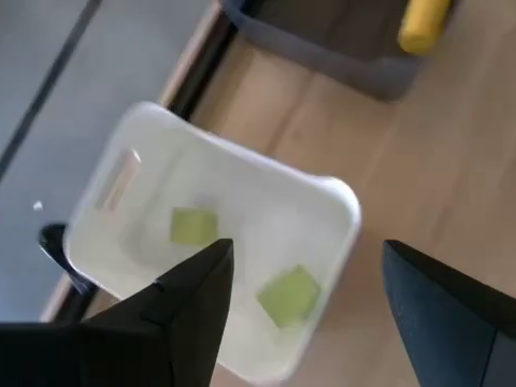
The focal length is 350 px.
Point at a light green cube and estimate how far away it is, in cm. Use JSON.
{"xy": [195, 220], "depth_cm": 29.3}
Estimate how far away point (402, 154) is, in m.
0.292
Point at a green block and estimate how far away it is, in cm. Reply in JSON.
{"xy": [287, 296], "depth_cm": 23.3}
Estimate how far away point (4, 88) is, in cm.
152.9
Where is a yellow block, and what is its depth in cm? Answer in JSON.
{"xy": [412, 36], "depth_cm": 27.9}
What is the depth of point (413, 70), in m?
0.294
